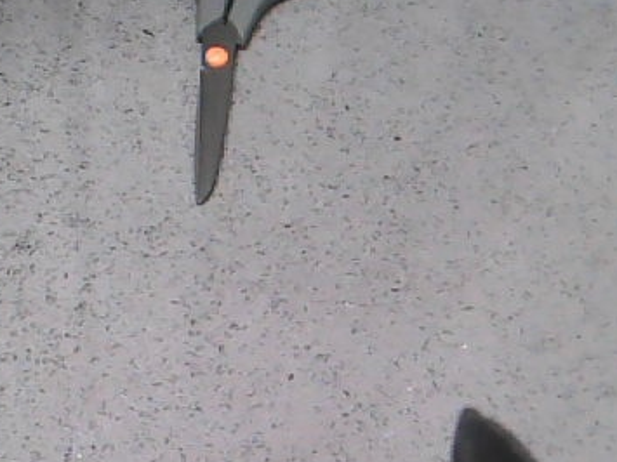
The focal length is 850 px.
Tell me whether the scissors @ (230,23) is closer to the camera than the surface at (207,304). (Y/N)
N
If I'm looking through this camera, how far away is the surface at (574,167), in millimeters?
392 mm
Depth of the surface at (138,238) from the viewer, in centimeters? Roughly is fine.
33 cm
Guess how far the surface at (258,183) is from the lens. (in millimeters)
356 mm
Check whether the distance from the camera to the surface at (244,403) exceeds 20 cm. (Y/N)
Y
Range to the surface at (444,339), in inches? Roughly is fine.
13 in
